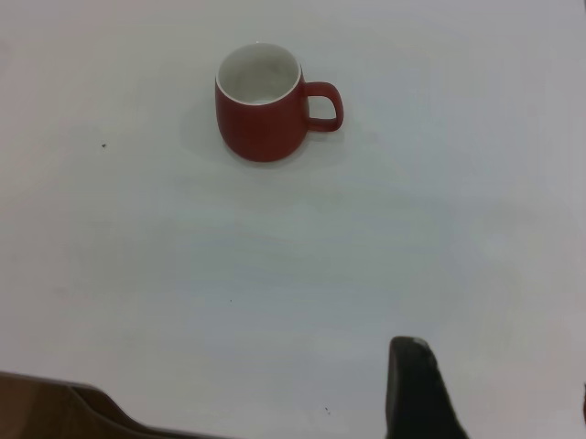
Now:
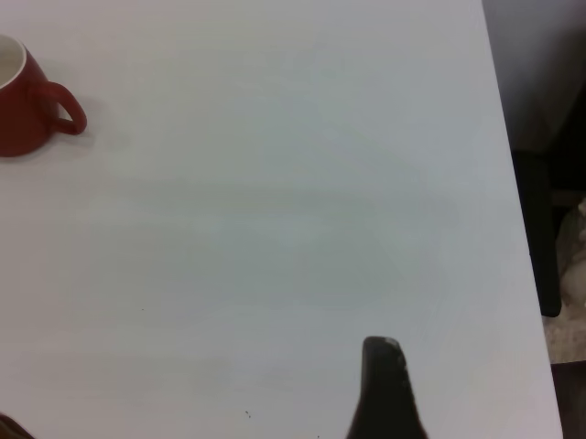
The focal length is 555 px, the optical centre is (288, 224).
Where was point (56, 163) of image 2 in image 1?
[157, 158]
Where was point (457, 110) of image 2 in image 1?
[558, 118]
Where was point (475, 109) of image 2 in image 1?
[578, 118]
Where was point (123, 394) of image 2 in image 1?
[210, 381]
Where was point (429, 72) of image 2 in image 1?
[530, 78]
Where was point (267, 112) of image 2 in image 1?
[359, 114]
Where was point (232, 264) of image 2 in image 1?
[318, 264]
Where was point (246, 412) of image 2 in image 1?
[327, 410]
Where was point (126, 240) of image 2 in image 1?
[219, 234]
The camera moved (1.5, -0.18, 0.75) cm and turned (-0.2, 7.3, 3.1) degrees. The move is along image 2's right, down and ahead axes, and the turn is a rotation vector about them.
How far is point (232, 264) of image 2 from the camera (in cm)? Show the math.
In image 1: (318, 264)
Lens distortion: small
Corrected for the turn = (318, 264) rotated by (0.2, -7.3, -3.1) degrees = (249, 262)
Parallax in x = 249 − 232 = 17 px
Pixels from centre = 249 − 288 = -39 px
Depth = (focal length × move right − pixels from centre × move ahead) ÷ parallax = (555 × 1.5 − (-39) × 0.75) ÷ 17 = (832.5 − (-29.25)) ÷ 17 = 861.75 ÷ 17 = 50.7 cm
